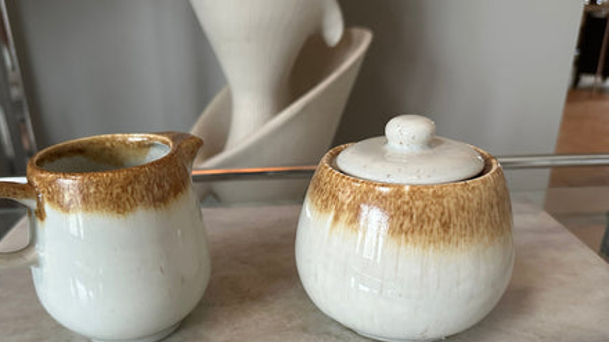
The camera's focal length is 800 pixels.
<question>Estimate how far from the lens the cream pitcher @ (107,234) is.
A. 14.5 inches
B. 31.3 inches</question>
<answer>A. 14.5 inches</answer>
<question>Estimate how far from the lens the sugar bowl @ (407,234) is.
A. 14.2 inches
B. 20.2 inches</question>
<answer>A. 14.2 inches</answer>
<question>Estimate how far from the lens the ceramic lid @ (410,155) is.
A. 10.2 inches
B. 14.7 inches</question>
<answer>B. 14.7 inches</answer>
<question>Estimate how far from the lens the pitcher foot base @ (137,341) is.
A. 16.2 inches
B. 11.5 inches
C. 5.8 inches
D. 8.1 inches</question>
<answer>A. 16.2 inches</answer>
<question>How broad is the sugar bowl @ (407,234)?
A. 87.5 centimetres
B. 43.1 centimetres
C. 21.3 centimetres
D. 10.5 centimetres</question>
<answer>D. 10.5 centimetres</answer>
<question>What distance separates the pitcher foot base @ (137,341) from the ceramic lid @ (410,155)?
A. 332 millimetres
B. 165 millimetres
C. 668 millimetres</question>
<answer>B. 165 millimetres</answer>
